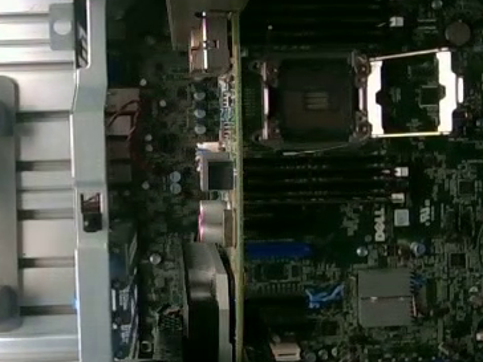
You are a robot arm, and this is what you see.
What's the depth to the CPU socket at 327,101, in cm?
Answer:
41.0 centimeters
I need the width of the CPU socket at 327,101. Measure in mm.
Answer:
71 millimeters
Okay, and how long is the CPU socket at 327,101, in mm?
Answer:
142 millimeters
